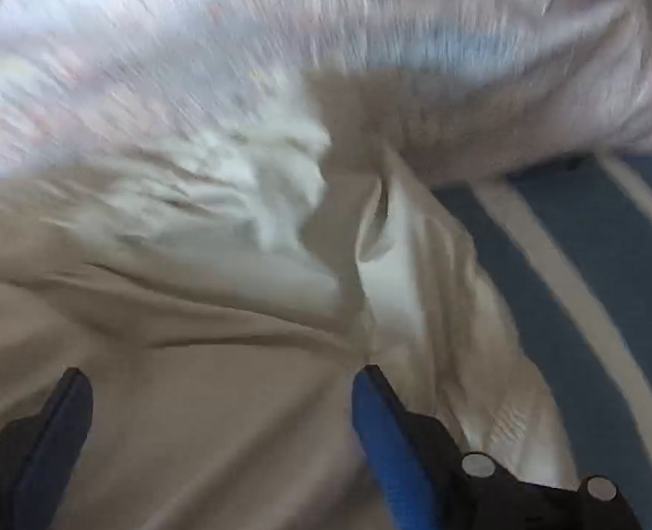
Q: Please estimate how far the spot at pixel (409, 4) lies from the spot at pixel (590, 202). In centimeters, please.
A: approx 17.2 centimeters
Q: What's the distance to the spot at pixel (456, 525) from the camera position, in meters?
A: Somewhere near 0.070 meters.
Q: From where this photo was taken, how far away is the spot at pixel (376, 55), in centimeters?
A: I'd say 20.8 centimeters.
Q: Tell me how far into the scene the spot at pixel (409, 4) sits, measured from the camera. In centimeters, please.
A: 19.6 centimeters from the camera.
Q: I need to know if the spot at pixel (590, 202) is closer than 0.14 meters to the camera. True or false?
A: False
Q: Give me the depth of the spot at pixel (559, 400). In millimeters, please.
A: About 181 millimeters from the camera.
